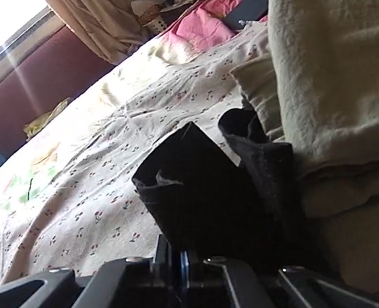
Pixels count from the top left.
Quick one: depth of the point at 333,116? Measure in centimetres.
~15.8cm
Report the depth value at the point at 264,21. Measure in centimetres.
~60.5cm
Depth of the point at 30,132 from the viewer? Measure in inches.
~73.5in
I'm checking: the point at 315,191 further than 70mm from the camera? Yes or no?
yes
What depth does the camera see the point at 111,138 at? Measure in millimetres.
~561mm
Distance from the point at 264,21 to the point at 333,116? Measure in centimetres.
~50.5cm
